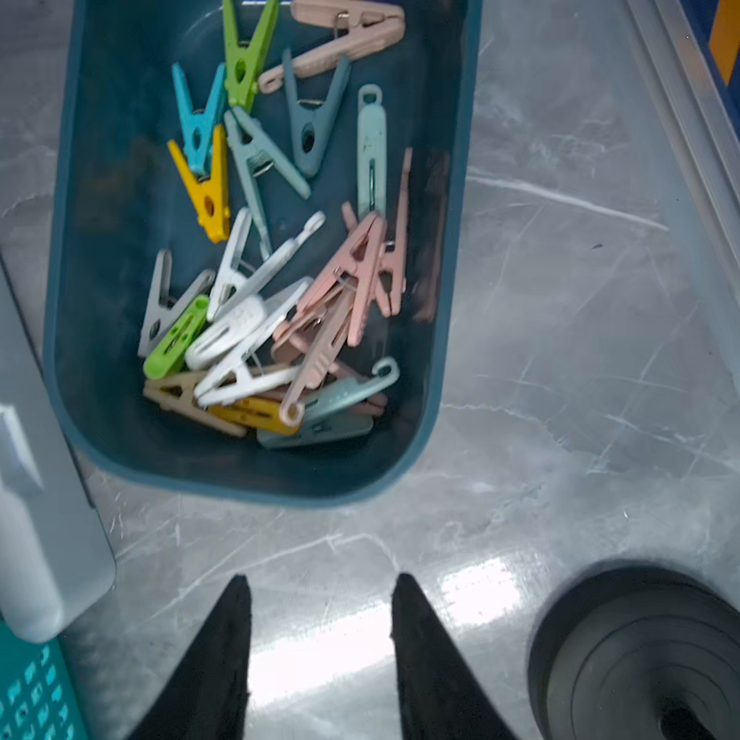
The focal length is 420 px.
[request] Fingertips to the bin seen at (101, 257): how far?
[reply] Roughly 6.8 inches.
